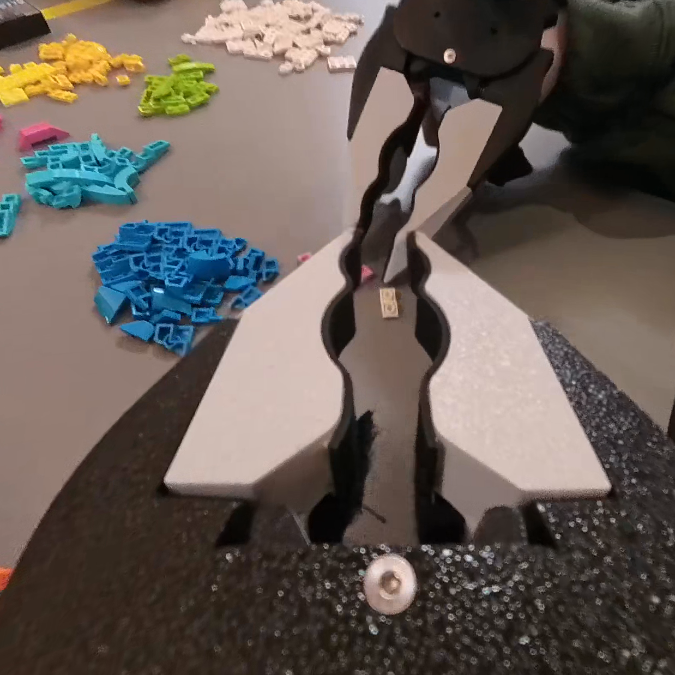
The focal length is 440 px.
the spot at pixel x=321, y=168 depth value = 29 centimetres
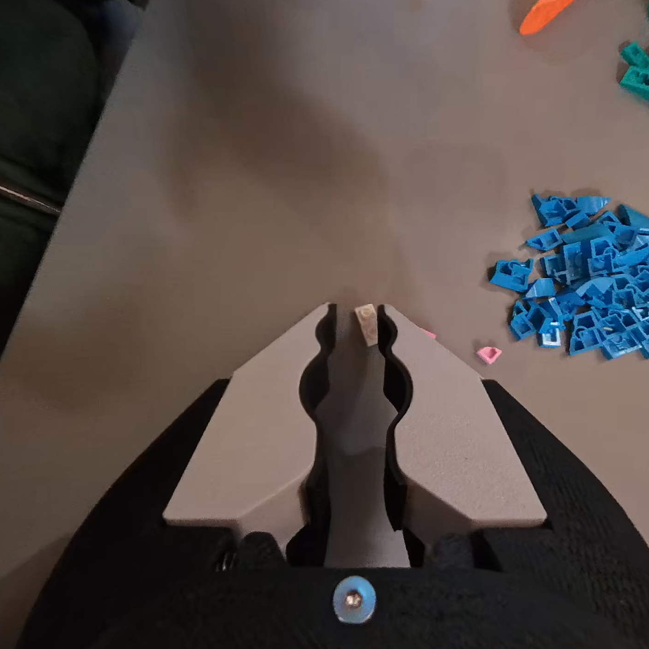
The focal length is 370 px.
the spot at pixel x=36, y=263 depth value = 19 centimetres
